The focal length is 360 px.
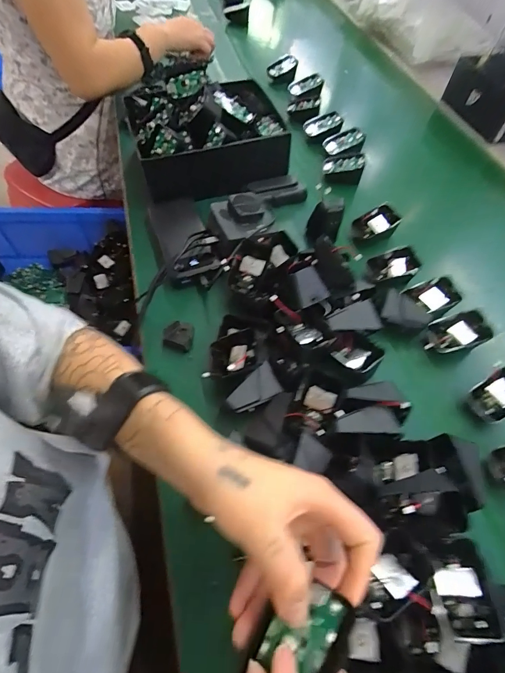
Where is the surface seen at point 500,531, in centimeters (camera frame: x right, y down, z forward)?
(24.7, 19.4, 35.6)

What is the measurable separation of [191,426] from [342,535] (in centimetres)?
12.0

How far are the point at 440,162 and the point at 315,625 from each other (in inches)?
38.91

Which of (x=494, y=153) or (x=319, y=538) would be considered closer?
(x=319, y=538)

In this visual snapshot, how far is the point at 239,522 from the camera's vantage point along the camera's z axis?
0.209 metres

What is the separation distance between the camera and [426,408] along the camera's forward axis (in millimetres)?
431

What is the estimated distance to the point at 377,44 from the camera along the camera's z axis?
1.047m

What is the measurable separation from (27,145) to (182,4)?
2.043 feet

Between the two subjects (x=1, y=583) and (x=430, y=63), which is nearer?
(x=1, y=583)

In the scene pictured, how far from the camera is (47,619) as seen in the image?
9.11 inches

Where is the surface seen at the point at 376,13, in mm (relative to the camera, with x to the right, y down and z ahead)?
(347, -907, 997)

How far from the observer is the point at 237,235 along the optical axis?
48.2cm

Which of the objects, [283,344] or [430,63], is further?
[430,63]

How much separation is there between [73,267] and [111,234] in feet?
0.457

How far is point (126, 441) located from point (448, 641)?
0.297 metres

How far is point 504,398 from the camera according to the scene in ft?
1.339

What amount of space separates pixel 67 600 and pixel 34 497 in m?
0.098

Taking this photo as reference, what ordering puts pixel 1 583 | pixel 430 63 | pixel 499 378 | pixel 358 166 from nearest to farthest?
1. pixel 1 583
2. pixel 499 378
3. pixel 358 166
4. pixel 430 63

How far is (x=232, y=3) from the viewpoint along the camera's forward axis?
1018mm

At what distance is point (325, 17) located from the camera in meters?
1.206

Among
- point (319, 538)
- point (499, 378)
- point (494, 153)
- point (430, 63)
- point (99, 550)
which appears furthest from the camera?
point (430, 63)

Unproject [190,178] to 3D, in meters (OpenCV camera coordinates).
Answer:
(-0.094, -0.241, 0.550)

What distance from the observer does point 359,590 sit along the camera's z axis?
0.208 m
